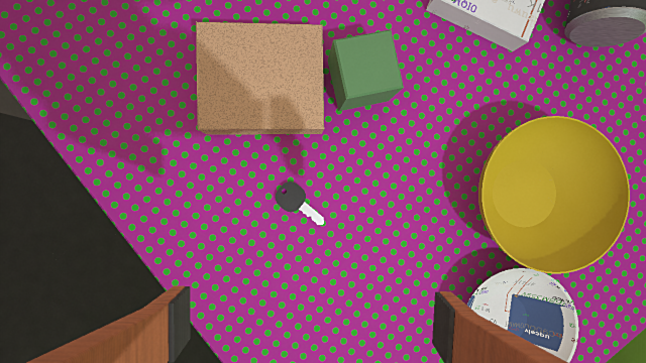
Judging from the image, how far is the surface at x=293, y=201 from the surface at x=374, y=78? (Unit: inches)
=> 4.2 inches
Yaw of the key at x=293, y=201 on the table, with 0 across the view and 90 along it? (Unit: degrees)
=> 40 deg
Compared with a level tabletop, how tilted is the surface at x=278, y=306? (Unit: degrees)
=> 0 deg
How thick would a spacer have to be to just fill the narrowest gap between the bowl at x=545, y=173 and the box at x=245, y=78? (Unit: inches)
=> 4.6 inches
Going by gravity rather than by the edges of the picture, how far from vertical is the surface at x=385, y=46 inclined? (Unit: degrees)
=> 90 deg
